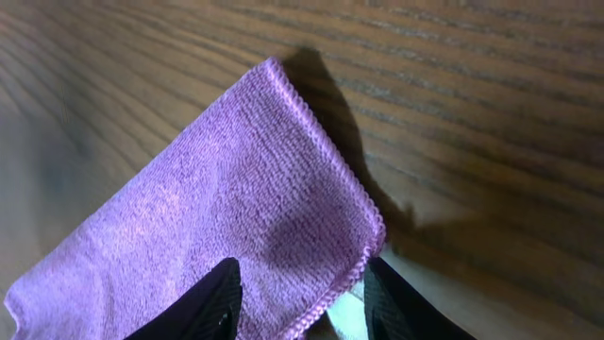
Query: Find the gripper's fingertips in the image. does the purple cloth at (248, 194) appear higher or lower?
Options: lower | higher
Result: higher
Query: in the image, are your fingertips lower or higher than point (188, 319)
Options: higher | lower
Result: higher
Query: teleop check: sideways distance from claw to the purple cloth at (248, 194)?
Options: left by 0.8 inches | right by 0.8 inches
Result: left by 0.8 inches
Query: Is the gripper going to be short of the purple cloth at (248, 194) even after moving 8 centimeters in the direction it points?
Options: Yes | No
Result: No
